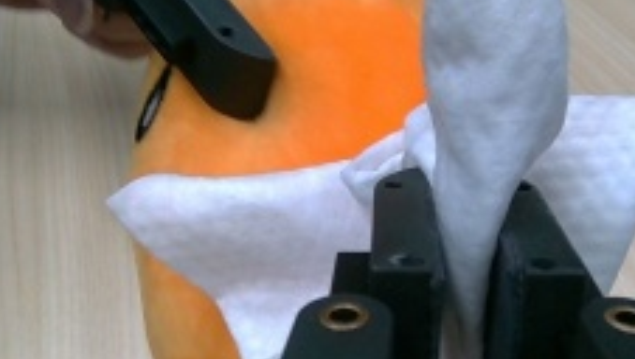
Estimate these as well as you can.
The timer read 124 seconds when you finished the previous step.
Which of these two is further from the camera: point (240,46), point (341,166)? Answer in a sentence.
Point (240,46) is the more distant one.

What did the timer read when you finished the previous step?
124 seconds

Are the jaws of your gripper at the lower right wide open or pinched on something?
Pinched on something

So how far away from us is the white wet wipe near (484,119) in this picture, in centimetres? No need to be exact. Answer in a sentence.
The camera is 7 centimetres from the white wet wipe near (484,119).

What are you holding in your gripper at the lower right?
I'm holding a soft white cloth or wipe between my jaws.

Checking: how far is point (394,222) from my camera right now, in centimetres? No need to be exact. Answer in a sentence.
It's roughly 8 centimetres from the lens.

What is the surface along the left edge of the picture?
It is a pale surface with a wood-grain look, like a tabletop.

